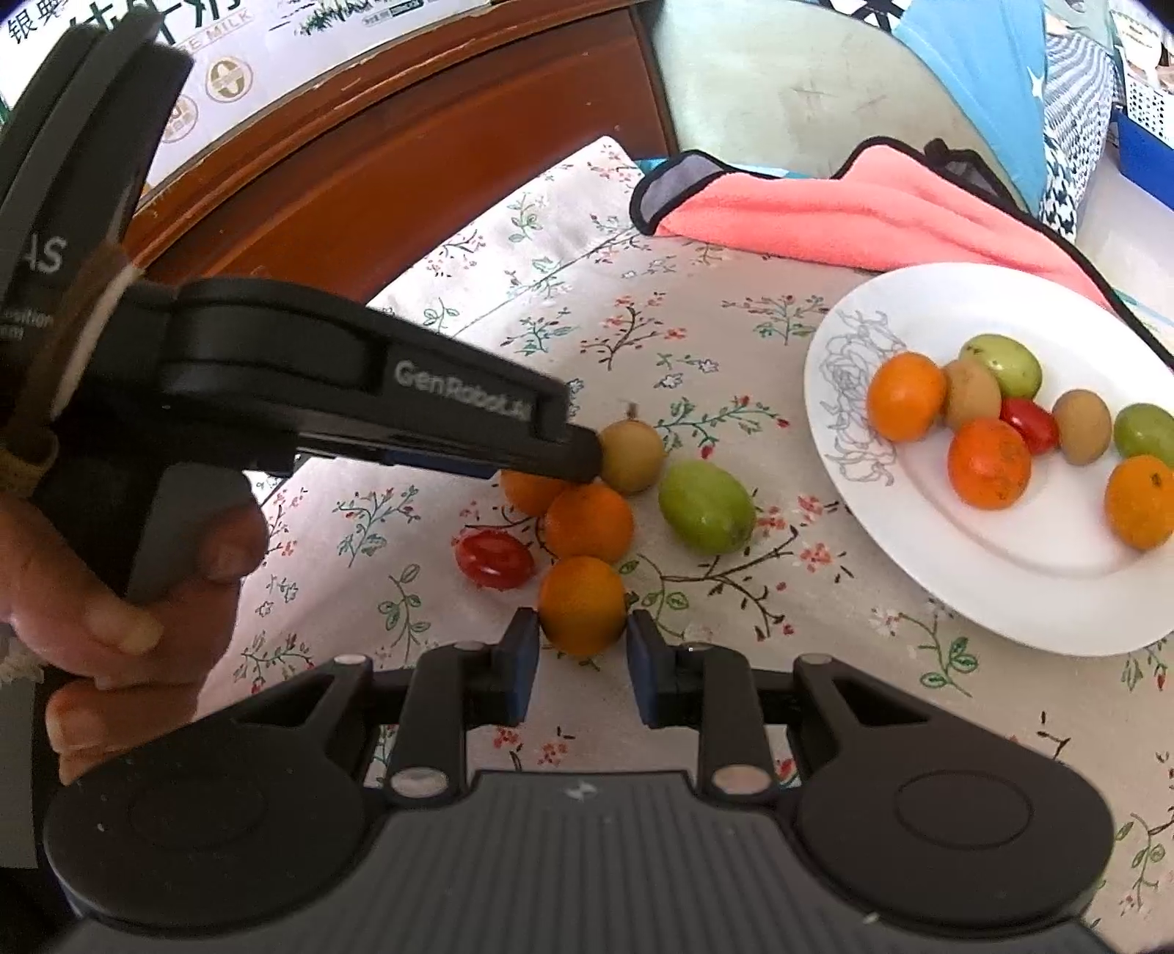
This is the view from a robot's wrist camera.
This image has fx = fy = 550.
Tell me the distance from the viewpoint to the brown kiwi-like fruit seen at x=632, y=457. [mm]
195
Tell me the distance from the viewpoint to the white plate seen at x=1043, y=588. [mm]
126
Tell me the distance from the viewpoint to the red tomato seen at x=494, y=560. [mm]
191
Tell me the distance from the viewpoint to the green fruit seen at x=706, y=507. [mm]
168
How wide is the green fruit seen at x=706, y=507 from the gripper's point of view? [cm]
4
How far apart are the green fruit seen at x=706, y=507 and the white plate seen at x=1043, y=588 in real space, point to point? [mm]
119
